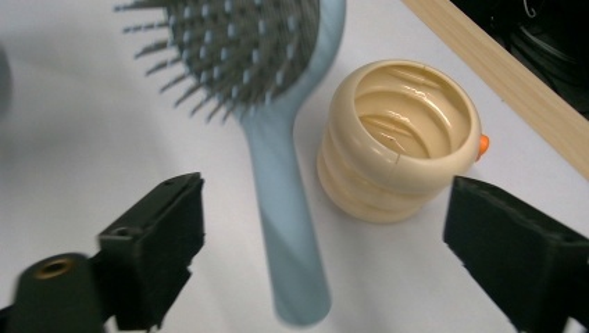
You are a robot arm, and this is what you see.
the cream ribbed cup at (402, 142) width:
4.8in
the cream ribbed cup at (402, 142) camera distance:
9.7in
